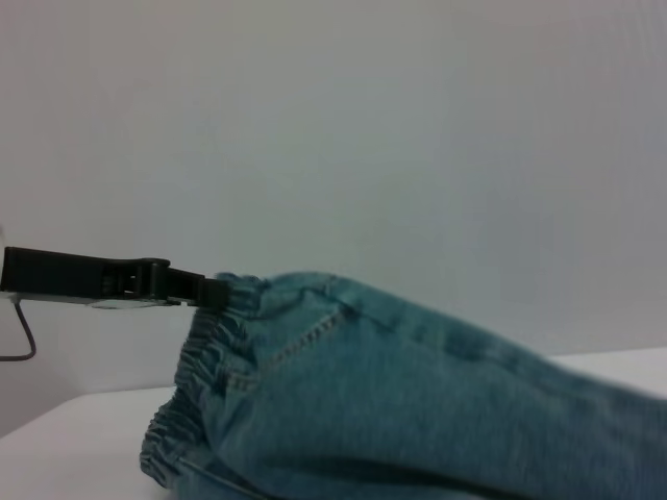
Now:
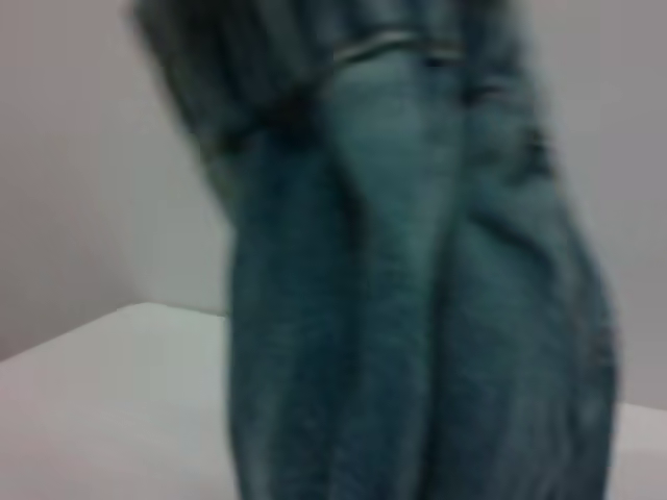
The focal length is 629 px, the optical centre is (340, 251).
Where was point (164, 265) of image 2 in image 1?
[107, 345]
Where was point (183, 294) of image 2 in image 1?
[127, 367]
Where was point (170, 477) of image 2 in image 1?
[135, 482]
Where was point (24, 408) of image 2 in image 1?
out of view
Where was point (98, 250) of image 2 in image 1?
[46, 346]
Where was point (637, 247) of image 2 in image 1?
[440, 242]
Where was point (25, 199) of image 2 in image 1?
out of view
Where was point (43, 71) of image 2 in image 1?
out of view
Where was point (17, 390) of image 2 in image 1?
out of view
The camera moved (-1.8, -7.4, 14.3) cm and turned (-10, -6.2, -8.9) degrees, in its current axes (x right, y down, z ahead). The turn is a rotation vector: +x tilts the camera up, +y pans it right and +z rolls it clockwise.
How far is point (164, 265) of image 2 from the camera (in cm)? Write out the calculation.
In image 1: (107, 345)
Lens distortion: small
Corrected for the turn = (107, 345) rotated by (10, 6.2, 8.9) degrees = (180, 203)
Shift in y = 203 - 265 = -62 px
Pixels from centre = 203 - 251 = -48 px
Depth = (focal length * move down - pixels from centre * move ahead) / shift = (629 * (-7.4) - (-48) * 14.3) / (-62) = (-4654.6 - (-686.4)) / (-62) = -3968.2 / (-62) = 64.0 cm
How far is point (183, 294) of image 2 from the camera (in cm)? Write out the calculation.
In image 1: (127, 367)
Lens distortion: small
Corrected for the turn = (127, 367) rotated by (10, 6.2, 8.9) degrees = (196, 227)
Shift in y = 227 - 294 = -67 px
Pixels from centre = 227 - 251 = -24 px
Depth = (focal length * move down - pixels from centre * move ahead) / shift = (629 * (-7.4) - (-24) * 14.3) / (-67) = (-4654.6 - (-343.2)) / (-67) = -4311.4 / (-67) = 64.3 cm
